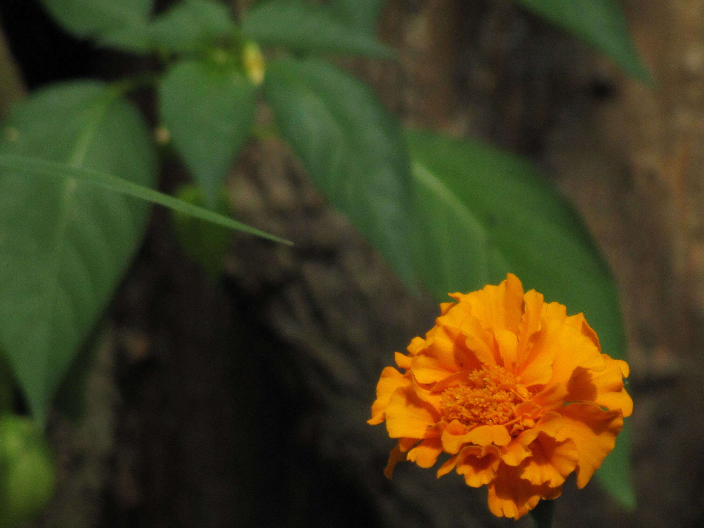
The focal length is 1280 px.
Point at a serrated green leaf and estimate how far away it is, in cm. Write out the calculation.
Location: (58, 228)
Opposite edges: (33, 414), (87, 82)
Size in the image = sqrt((87 - 33)^2 + (414 - 82)^2) = 336 px
True size: about 6.7 cm
Depth = focal length * true size / size in the image = 1280 * 6.7 / 336 = 25.5 cm
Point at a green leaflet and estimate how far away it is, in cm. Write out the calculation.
Location: (518, 241)
Opposite edges: (419, 131), (634, 500)
Size in the image = sqrt((634 - 419)^2 + (500 - 131)^2) = 427 px
True size: about 10.0 cm
Depth = focal length * true size / size in the image = 1280 * 10.0 / 427 = 30.0 cm
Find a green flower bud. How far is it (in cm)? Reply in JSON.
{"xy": [0, 471], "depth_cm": 30.8}
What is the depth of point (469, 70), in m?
0.399
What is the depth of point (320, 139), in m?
0.256
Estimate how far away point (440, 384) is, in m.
0.156
